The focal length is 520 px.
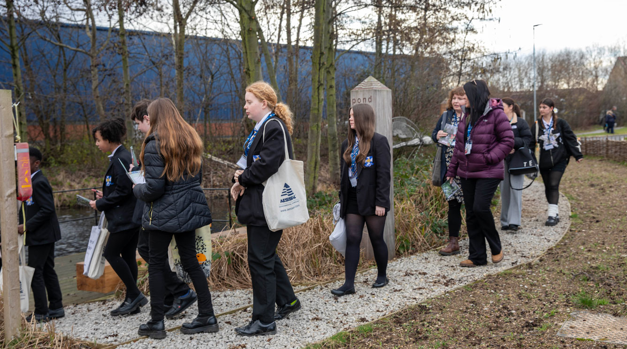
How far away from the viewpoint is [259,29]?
1004 centimetres

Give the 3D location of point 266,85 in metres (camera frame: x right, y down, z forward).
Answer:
(-0.35, -0.67, 3.92)

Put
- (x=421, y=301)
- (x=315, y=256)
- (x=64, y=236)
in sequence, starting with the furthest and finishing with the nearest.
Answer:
(x=64, y=236), (x=315, y=256), (x=421, y=301)

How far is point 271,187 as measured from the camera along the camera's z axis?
12.3ft

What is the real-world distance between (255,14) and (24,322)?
610cm

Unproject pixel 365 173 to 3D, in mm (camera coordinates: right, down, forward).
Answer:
(478, -6, 4738)

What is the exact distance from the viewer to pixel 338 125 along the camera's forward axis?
15516 millimetres

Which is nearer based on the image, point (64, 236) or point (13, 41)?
point (64, 236)

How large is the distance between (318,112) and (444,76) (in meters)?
5.04

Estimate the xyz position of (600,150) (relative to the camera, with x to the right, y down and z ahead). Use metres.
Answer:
(10.08, -0.83, 18.19)

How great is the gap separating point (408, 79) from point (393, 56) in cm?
90

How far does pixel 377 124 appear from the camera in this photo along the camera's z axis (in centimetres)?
563

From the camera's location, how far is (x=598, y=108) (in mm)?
44594

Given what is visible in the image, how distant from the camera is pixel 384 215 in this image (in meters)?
4.73

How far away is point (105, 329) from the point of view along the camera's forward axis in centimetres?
438

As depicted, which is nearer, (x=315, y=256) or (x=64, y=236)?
(x=315, y=256)

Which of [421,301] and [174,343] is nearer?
[174,343]

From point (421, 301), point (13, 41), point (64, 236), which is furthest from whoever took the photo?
point (13, 41)

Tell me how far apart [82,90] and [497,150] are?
51.2 feet

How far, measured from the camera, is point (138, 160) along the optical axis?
15.9 feet

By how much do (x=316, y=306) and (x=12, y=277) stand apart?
91.5 inches

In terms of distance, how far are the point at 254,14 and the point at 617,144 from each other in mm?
13610

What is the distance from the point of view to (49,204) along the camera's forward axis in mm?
4863
